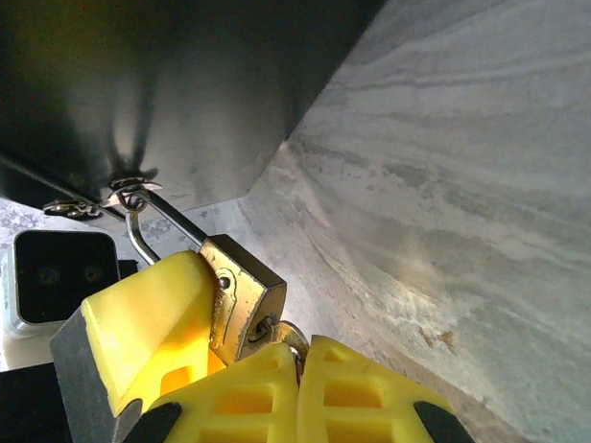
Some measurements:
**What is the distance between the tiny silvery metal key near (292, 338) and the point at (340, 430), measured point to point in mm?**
~32 mm

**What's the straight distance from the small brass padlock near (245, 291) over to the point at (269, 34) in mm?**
~58 mm

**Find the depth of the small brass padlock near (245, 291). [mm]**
~92 mm

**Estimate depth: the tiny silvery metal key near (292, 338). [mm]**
~90 mm

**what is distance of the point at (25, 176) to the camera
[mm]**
~89 mm

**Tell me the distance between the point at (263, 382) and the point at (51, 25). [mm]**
~65 mm

